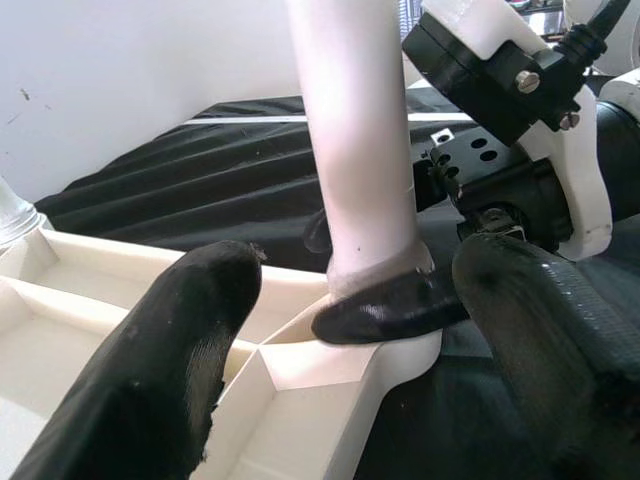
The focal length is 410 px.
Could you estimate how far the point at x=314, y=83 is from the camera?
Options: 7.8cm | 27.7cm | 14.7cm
14.7cm
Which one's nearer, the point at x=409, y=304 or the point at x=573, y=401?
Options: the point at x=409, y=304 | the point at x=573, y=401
the point at x=573, y=401
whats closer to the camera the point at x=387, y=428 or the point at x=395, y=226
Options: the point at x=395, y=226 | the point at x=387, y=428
the point at x=395, y=226
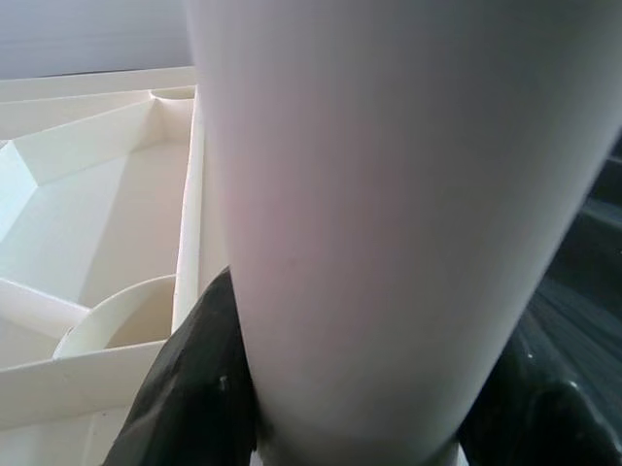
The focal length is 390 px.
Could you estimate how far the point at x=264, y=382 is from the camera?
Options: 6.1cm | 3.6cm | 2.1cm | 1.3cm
6.1cm
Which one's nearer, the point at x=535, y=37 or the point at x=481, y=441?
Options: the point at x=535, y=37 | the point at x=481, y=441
the point at x=535, y=37
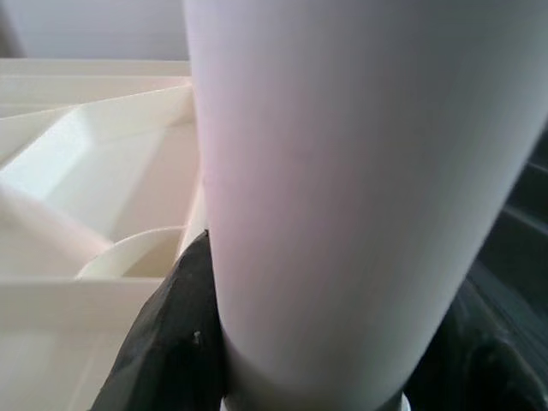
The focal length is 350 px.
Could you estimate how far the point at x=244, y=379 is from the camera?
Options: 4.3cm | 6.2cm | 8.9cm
6.2cm
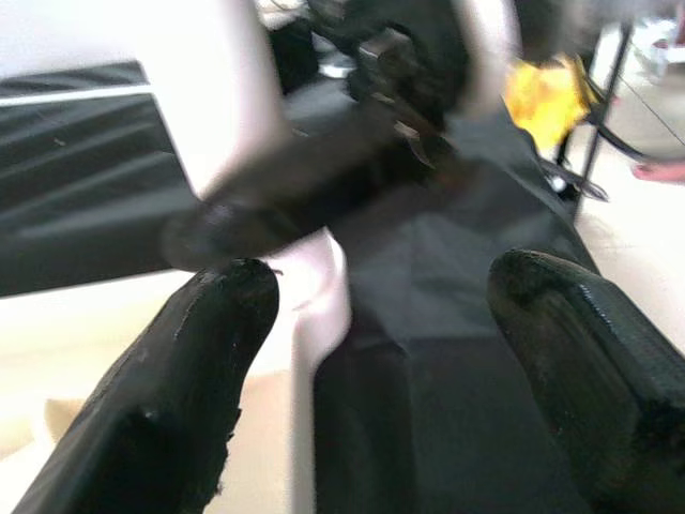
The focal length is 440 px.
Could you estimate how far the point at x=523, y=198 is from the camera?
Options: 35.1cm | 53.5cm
35.1cm
